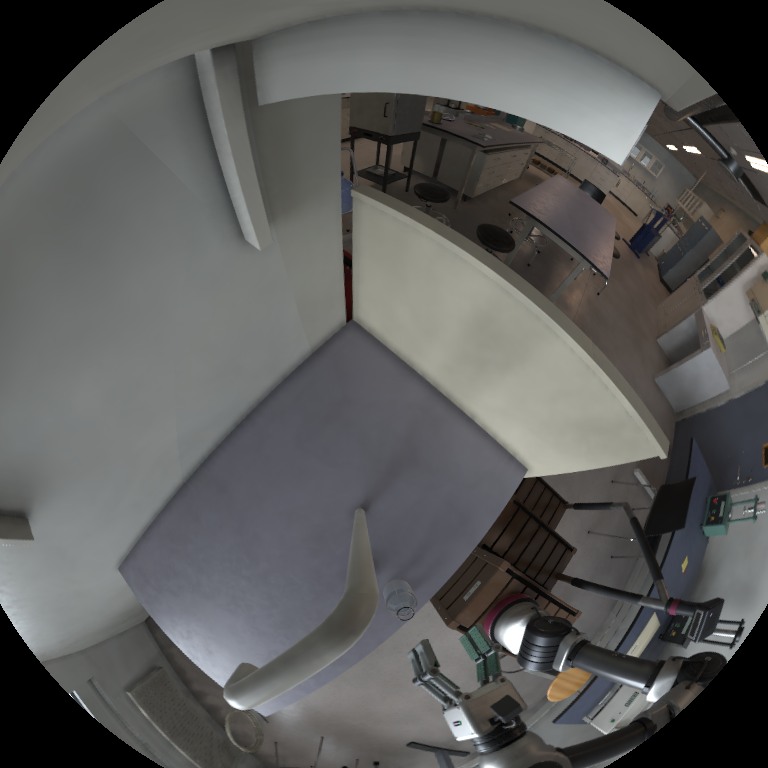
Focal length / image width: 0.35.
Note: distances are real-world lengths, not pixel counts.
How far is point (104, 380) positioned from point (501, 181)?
426.2 cm

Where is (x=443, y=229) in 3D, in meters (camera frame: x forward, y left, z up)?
(0.359, -0.092, 0.239)

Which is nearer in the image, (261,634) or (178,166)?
(178,166)

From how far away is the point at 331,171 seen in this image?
1.067 feet

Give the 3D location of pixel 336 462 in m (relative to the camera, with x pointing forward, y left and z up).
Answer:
(0.636, 0.118, -0.195)

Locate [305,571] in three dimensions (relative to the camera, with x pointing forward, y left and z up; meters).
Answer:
(0.527, 0.194, -0.464)

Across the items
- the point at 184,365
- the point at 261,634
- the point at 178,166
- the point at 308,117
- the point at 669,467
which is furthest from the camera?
the point at 669,467

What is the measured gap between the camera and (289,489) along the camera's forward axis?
0.60 meters

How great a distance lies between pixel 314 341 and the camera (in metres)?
0.70

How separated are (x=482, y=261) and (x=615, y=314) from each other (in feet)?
10.81

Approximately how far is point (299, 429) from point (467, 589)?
0.69m

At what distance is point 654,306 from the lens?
255.6 centimetres

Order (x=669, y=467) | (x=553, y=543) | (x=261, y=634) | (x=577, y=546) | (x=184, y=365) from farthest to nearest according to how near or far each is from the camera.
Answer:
(x=669, y=467) → (x=577, y=546) → (x=553, y=543) → (x=261, y=634) → (x=184, y=365)

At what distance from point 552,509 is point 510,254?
6.239 ft

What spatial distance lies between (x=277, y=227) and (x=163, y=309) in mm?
209

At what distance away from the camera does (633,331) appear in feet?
7.25

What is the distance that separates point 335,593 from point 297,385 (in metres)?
0.56

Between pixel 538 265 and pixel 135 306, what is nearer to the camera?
pixel 135 306

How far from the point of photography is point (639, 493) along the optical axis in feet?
4.98

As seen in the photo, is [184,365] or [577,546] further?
[577,546]

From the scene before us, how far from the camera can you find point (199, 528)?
52.6cm

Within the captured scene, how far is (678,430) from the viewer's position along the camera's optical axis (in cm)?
172.0

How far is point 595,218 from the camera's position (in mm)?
1694
